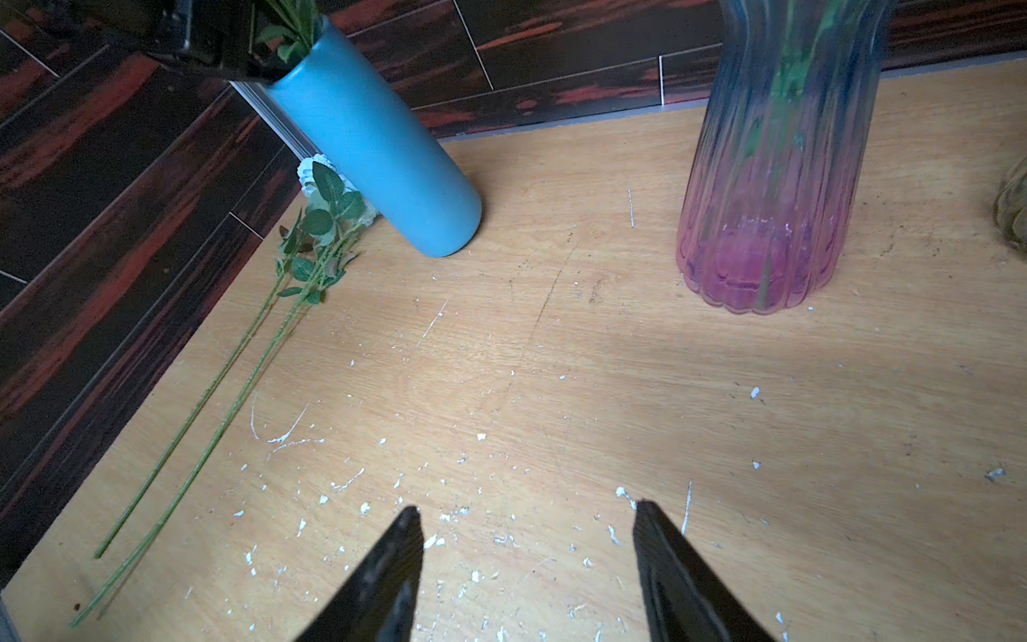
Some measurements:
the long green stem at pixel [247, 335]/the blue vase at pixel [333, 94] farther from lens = long green stem
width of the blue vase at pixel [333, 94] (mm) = 85
